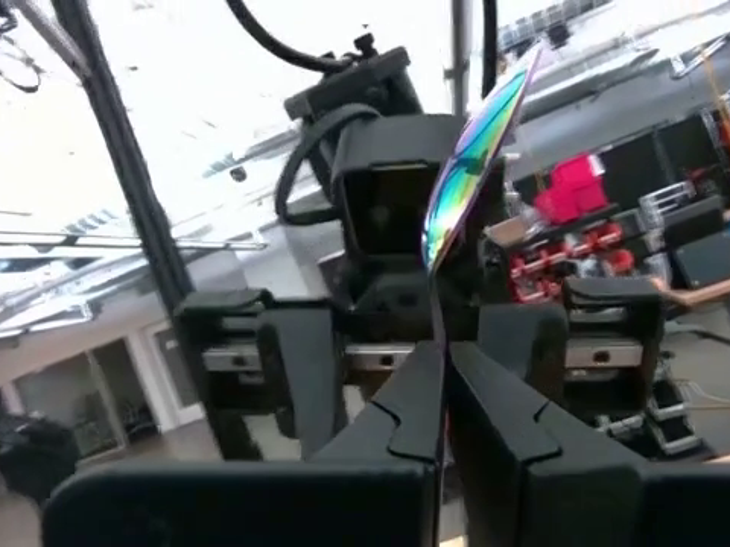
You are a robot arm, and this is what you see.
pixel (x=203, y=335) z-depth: 0.20 m.
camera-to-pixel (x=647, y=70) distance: 4.29 m.
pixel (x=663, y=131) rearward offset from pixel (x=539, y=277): 2.14 m.
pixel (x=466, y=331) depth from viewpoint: 0.18 m.
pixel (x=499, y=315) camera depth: 0.17 m.
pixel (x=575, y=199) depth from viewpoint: 2.06 m.
